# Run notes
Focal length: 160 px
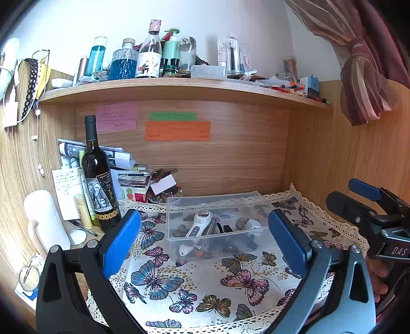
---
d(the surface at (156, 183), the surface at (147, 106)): 23.3 cm.
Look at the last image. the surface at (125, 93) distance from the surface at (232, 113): 33.2 cm.
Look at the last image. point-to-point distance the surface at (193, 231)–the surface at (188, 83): 30.9 cm.
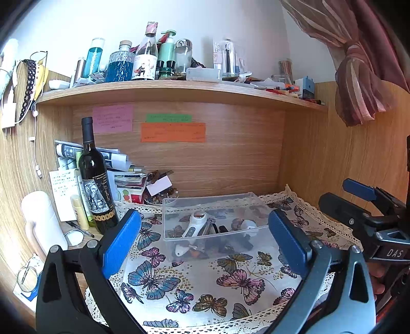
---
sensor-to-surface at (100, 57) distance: 27.8 cm.
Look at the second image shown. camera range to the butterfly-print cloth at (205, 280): 23.5 cm.
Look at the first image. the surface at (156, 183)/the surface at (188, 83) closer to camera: The surface at (188, 83).
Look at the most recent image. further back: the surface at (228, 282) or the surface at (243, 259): The surface at (243, 259).
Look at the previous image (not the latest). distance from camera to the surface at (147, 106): 43.3 cm.
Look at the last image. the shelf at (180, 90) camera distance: 27.1 cm.
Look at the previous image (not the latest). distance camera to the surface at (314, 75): 38.3 cm.
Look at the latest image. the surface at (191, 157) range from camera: 51.7 cm.
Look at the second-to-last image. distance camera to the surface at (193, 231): 34.1 cm.
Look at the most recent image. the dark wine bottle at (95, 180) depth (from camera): 28.1 cm.
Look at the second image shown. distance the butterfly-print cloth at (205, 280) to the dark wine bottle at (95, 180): 30.2 cm.
